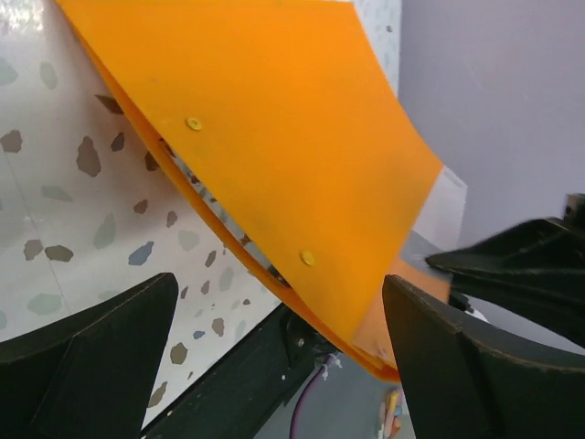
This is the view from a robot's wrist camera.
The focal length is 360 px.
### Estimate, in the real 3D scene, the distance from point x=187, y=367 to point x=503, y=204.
roughly 21 in

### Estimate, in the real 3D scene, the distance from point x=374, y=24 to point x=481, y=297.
roughly 14 in

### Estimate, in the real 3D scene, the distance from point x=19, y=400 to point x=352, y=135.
roughly 9 in

